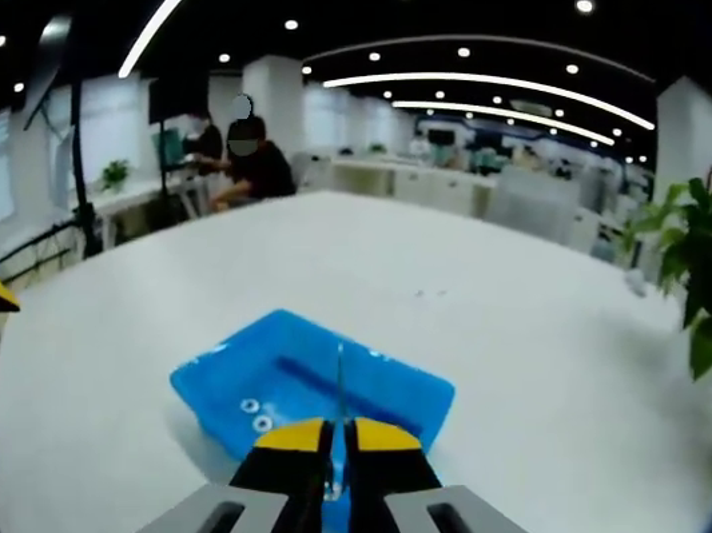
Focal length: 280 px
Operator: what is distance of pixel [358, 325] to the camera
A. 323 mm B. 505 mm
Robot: A.
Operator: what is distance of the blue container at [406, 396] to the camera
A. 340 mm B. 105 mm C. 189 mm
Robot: C.
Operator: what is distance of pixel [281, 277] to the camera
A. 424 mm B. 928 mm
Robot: A.
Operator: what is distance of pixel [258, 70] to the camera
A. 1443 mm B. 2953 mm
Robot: B.
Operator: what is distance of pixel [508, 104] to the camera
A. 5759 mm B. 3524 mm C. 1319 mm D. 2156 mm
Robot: B.
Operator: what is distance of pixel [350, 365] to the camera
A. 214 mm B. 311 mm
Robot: A.
